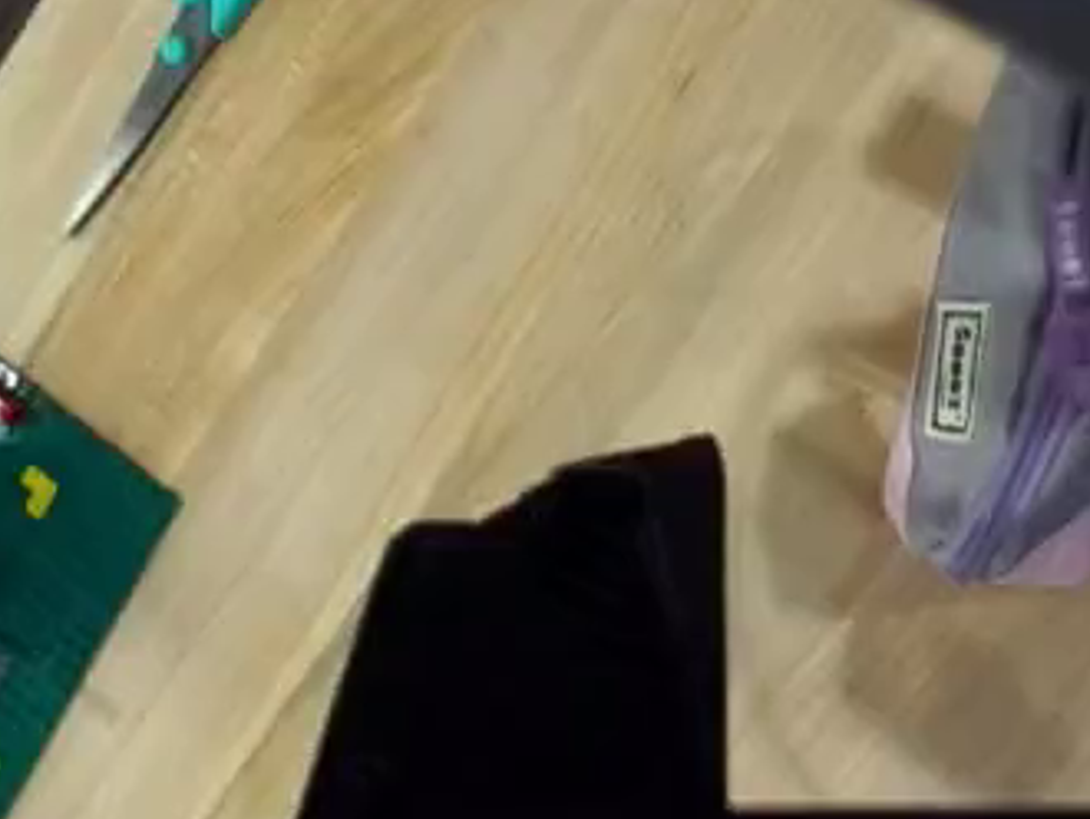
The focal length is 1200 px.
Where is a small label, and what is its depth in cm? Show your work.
Position in the image: (959, 318)
Opposite edges: (949, 441), (963, 306)
Span in pixels = √((963 - 949)² + (441 - 306)²) = 136 px
True span ≈ 3.8 cm
Distance from the camera = focal length · true span / span in pixels = 1200 · 3.8 / 136 = 33.5 cm
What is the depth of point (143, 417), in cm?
47.9
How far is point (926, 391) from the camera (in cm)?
34.4
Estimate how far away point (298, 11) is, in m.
0.467
